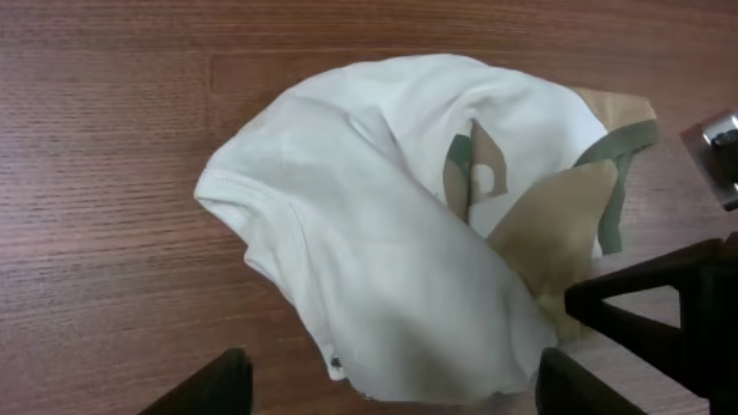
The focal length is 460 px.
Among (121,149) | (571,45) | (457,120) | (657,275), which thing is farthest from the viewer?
(571,45)

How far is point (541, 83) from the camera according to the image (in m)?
0.266

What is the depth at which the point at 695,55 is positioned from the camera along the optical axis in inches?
12.40

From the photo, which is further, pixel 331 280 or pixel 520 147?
pixel 520 147

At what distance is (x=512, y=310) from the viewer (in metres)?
0.224

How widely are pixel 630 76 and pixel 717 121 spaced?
0.129 meters

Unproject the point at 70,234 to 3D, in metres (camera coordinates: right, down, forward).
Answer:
(-0.139, 0.013, 0.222)

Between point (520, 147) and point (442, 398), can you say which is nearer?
point (442, 398)

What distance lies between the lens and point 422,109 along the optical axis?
0.252 metres

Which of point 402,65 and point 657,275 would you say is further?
point 402,65

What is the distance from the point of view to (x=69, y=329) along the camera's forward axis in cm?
21.9

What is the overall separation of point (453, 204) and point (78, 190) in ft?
0.604

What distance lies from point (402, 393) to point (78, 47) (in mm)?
224

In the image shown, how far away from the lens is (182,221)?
0.763 feet

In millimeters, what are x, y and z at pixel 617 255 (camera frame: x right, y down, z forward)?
(164, 31, 288)

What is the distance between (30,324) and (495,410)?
9.51 inches

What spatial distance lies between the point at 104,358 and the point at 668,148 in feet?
1.183

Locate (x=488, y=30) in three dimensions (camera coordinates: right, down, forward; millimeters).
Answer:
(74, -110, 278)

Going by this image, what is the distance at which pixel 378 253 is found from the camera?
0.682 feet

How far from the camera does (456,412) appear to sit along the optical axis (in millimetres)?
257

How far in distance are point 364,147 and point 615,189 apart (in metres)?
0.172

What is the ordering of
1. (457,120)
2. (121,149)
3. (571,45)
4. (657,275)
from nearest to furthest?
(657,275) → (121,149) → (457,120) → (571,45)

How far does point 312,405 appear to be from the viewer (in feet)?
0.786
